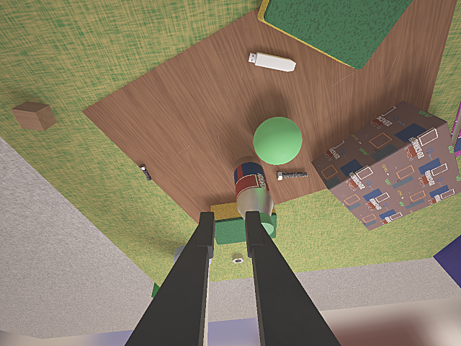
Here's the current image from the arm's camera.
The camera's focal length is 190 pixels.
Do I correct left or right to get aligned with point (138, 83)? Use a full sentence. For alignment with point (138, 83), the direction of travel is left.
How far is the bolt @ (145, 170) from me, looking through this camera? Report lengths in cm. Roughly is fine. Use a full sentence. The distance from the camera to the bolt @ (145, 170) is 27 cm.
Find the left/right offset of the plug @ (271, 61) relative to the tips of the gripper. Report lengths in cm. Roughly is fine. Use a full sentence. Measured left/right from the fingertips, the plug @ (271, 61) sits 4 cm right.
how far from the box @ (392, 166) are the gripper tips right now
Report lengths in cm. Roughly is fine. Use a full sentence. Measured at the fingertips, my distance to the box @ (392, 166) is 22 cm.
